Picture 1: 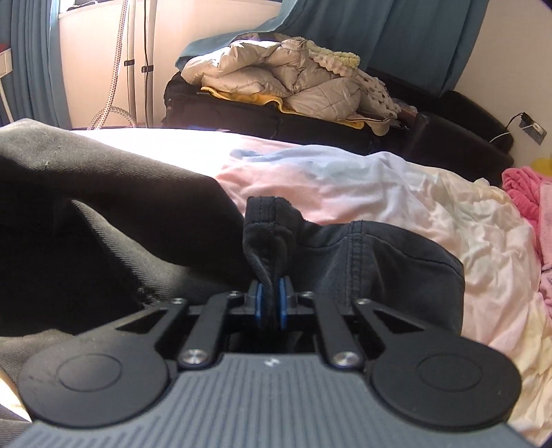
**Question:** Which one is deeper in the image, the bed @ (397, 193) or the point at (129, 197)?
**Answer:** bed @ (397, 193)

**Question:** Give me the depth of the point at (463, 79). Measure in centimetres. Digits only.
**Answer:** 111.4

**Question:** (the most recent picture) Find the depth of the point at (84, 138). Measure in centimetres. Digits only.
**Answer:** 15.5

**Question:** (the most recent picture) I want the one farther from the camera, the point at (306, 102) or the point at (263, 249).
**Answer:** point at (306, 102)

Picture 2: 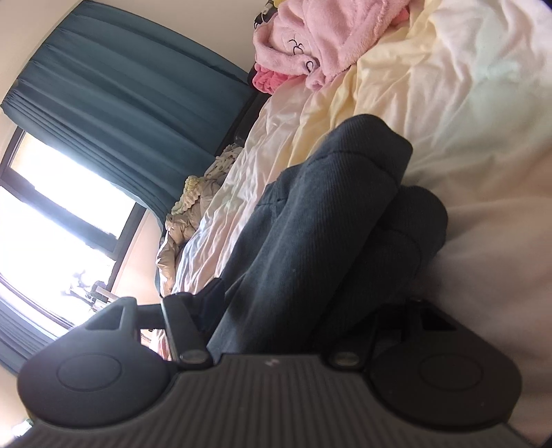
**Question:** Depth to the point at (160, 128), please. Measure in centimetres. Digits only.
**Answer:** 147.1

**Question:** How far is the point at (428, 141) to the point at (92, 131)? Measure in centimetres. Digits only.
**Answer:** 179.4

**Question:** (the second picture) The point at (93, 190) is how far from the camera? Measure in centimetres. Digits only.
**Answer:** 152.2

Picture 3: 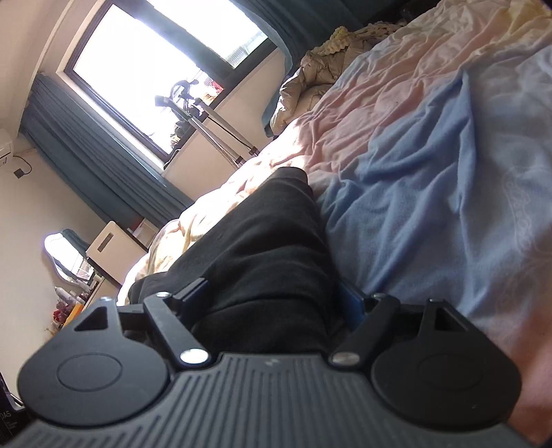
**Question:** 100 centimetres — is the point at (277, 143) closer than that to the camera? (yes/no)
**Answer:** yes

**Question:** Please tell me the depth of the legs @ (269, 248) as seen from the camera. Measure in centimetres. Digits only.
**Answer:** 14.5

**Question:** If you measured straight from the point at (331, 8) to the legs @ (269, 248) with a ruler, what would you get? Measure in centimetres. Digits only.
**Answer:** 166.0

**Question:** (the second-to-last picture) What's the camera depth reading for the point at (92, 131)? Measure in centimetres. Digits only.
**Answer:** 130.2

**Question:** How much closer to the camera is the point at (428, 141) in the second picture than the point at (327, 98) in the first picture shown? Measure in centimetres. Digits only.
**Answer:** 61.2

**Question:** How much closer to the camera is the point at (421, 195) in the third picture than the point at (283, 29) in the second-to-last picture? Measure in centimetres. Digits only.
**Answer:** 30.7

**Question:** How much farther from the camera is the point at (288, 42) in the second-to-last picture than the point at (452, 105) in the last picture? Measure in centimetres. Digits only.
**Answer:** 31.0

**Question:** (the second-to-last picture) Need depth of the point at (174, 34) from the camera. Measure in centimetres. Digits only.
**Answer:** 143.8

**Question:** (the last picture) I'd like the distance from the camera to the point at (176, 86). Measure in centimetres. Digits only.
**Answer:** 114.3

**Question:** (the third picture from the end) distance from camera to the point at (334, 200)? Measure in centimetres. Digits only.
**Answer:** 25.2

